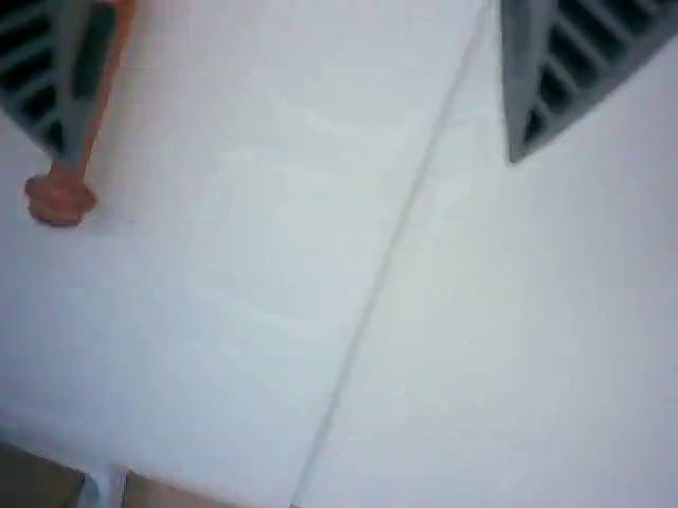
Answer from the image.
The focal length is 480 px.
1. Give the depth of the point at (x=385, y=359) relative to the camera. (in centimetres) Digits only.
28.4
